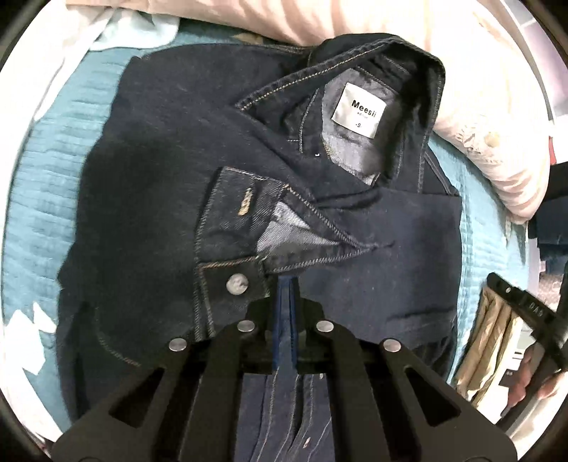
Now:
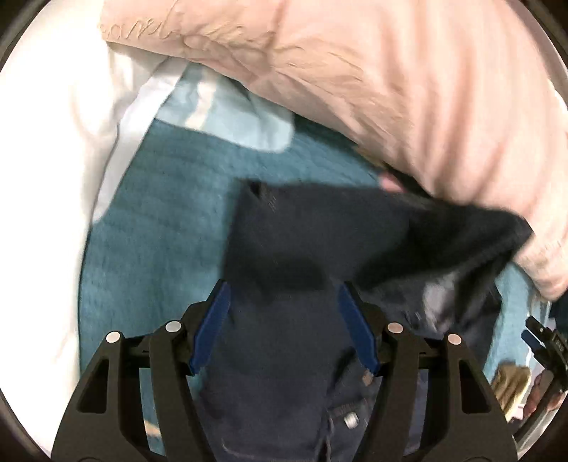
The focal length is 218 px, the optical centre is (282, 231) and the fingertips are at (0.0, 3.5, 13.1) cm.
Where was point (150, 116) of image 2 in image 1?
[85, 48]
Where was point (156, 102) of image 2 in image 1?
[90, 38]
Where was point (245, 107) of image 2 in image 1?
[148, 28]
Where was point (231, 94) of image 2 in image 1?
[139, 21]
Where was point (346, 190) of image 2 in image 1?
[209, 44]
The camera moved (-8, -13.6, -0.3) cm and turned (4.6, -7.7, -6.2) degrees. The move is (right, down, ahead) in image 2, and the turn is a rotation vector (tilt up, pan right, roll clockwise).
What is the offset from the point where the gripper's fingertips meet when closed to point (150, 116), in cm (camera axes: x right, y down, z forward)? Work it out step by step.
Match in image 1: (85, 48)
Lens distortion: too large to triangulate
Depth by eye ≈ 14.9 cm
Right of the camera ≈ -11.8 cm
Down from the camera ≈ -10.4 cm
Offset = (right, down, depth) − fingertips = (-11.8, -10.4, 14.9) − (0.0, 3.5, 13.1) = (-11.8, -13.9, 1.8) cm
Between the fingers? no
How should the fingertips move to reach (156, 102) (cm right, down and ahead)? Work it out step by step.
Match in image 1: (90, 38)
Lens distortion: too large to triangulate
Depth by eye ≈ 14.7 cm
Right of the camera ≈ -11.4 cm
Down from the camera ≈ -11.6 cm
Offset = (right, down, depth) − fingertips = (-11.4, -11.6, 14.7) − (0.0, 3.5, 13.1) = (-11.4, -15.1, 1.6) cm
Between the fingers? no
